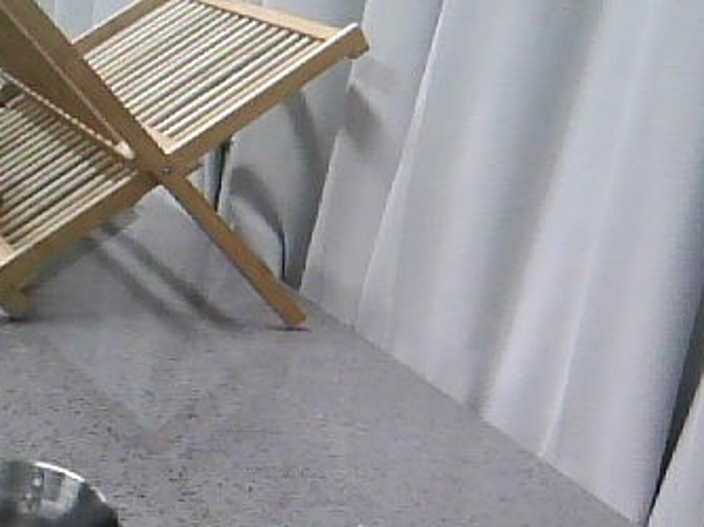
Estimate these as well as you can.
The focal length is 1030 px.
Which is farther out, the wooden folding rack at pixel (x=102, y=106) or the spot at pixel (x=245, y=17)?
That would be the spot at pixel (x=245, y=17).

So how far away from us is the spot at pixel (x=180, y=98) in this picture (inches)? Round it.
About 37 in.

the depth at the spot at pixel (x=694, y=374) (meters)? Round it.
It's roughly 0.66 m from the lens.

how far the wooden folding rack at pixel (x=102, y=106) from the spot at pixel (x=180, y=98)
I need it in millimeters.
My estimate is 143 mm.

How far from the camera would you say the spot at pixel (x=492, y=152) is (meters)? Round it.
Close to 0.80 m.

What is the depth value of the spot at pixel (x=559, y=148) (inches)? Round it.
31 in from the camera.

